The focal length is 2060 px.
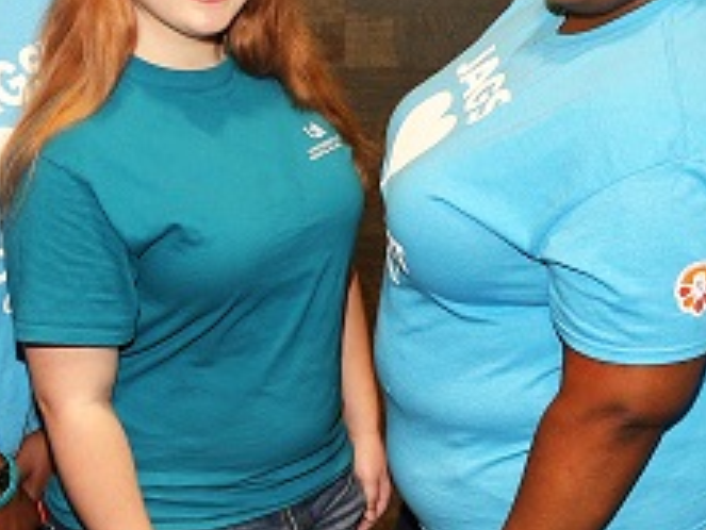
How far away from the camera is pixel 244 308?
2225mm

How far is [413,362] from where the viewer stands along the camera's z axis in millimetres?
2282

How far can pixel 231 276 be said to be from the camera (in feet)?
7.14

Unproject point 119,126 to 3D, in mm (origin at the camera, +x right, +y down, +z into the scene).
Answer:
(-240, -143, 2126)

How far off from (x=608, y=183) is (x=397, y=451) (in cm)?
50

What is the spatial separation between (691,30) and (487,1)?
5.47 metres

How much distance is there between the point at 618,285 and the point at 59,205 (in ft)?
1.88

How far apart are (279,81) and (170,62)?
0.48 ft

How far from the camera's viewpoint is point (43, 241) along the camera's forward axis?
2115 millimetres

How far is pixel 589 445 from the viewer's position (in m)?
2.09

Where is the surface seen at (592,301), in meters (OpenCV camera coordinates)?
(0.24, 0.04, 2.02)

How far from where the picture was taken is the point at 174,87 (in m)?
2.18

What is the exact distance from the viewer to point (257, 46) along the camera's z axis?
7.46 feet

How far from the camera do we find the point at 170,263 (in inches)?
84.5

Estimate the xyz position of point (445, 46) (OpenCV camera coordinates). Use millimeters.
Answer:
(314, -738, 6973)

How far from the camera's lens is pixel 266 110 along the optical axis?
2.25m

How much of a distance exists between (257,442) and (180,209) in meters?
0.32

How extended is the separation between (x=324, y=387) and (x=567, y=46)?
492 mm
